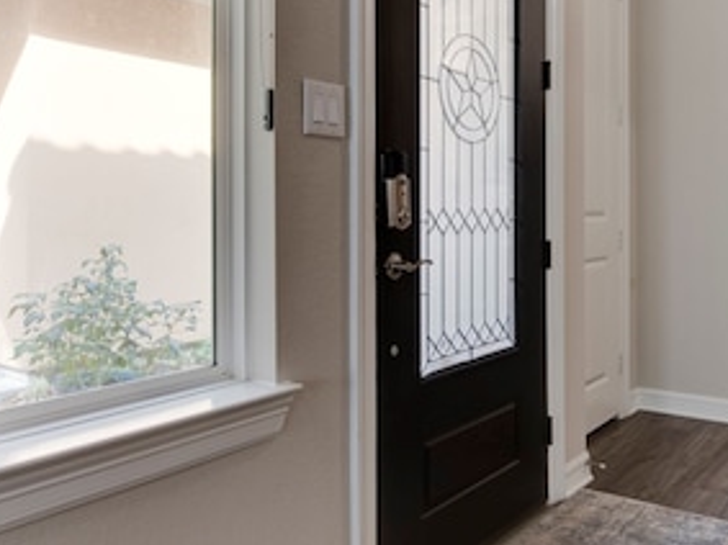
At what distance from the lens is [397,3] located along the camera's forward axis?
6.14 ft

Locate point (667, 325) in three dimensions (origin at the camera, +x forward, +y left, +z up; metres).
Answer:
(3.67, -1.60, -0.28)

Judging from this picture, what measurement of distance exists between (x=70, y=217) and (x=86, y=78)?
10.0 inches

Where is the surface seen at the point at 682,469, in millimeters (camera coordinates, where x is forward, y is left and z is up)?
(2915, -1321, -810)

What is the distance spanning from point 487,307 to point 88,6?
141cm

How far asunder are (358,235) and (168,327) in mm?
466

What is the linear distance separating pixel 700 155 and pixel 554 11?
4.72ft

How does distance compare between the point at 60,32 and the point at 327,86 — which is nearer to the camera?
the point at 60,32

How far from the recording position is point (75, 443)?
4.32ft

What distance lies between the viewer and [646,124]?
11.9 feet

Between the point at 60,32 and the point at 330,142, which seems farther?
the point at 330,142

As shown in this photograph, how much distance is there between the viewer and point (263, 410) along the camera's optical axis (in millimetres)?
1586

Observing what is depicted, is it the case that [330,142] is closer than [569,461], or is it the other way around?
[330,142]

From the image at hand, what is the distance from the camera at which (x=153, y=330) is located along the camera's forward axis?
156 cm

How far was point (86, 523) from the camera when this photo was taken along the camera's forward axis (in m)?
1.38

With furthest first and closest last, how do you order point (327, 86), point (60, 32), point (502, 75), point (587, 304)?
point (587, 304) > point (502, 75) > point (327, 86) > point (60, 32)

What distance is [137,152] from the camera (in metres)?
1.51

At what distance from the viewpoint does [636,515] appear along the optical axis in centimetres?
252

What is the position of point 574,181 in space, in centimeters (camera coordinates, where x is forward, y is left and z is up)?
(266, -80, 35)

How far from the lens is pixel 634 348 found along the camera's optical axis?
3752mm

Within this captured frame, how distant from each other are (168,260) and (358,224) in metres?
0.44

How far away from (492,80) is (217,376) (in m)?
1.29

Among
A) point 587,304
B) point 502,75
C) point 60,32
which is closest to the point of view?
point 60,32
